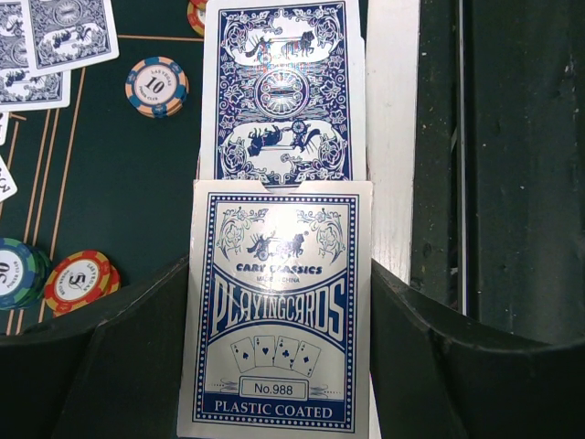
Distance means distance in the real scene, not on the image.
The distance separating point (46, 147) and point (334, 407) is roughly 24.1 centimetres.
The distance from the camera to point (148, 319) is 8.2 centimetres.
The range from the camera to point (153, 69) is 23.5 centimetres.
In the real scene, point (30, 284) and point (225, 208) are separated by 15.0 centimetres, point to point.
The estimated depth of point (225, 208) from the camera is 13.2 centimetres.
